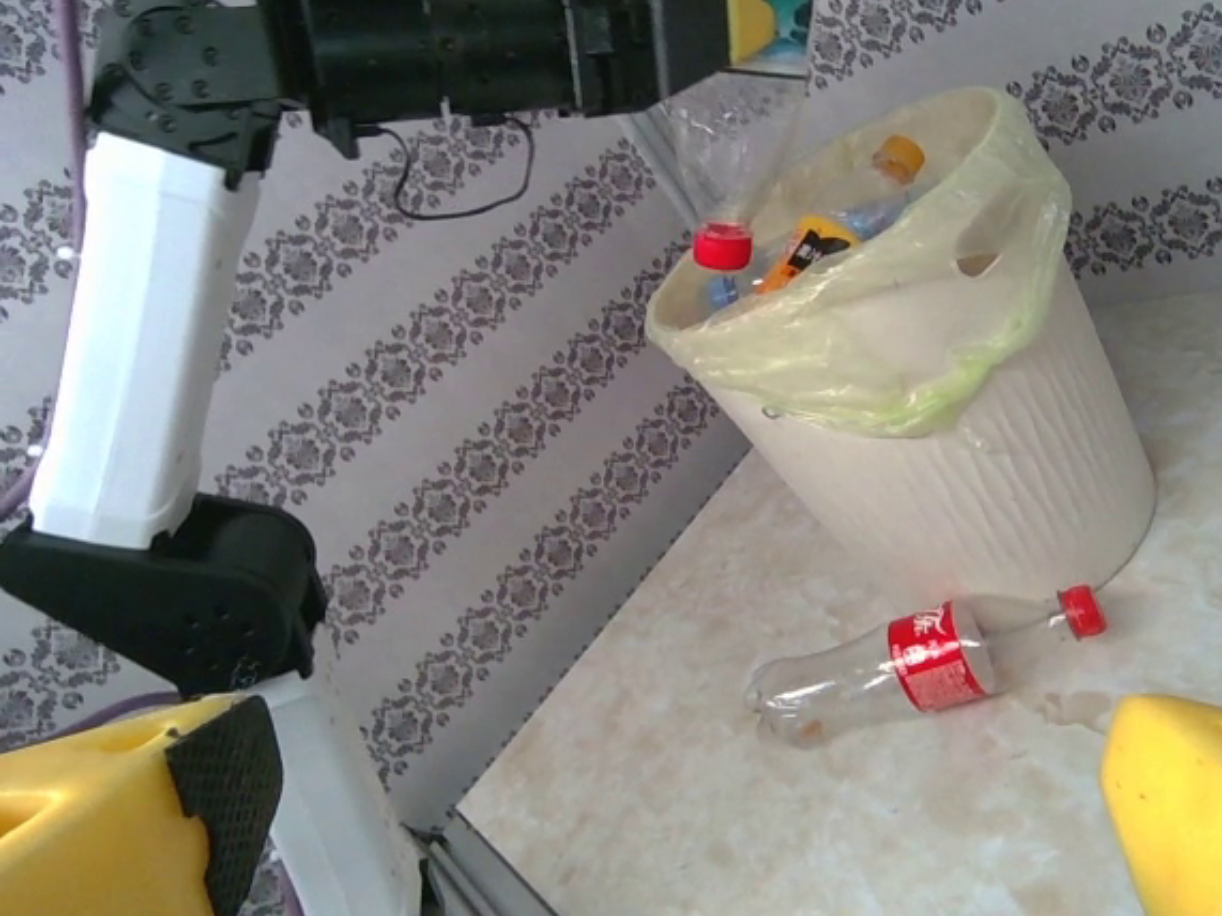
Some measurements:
To remove the round cream bag-lined bin located at <925, 384> from the shot by discarding one half, right or left, which half goes?
right
Which side of the round cream bag-lined bin located at <925, 384> would you tap to send it toward the middle of the picture, left or right?
right
